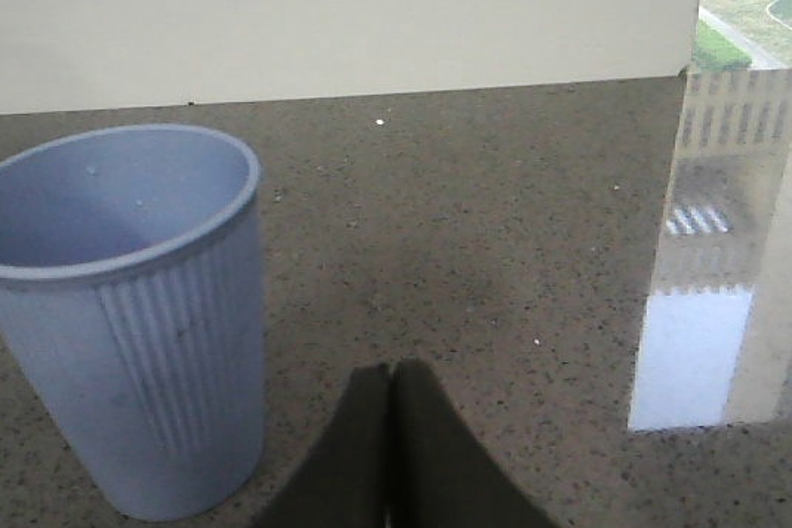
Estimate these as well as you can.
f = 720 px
Quick one: is the light-blue ribbed cup at [126, 311] under 1 in wide? Yes or no?
Answer:
no
Give me a length estimate for the light-blue ribbed cup at [126, 311]. A rough figure will do.
Answer:
It measures roughly 5 in.
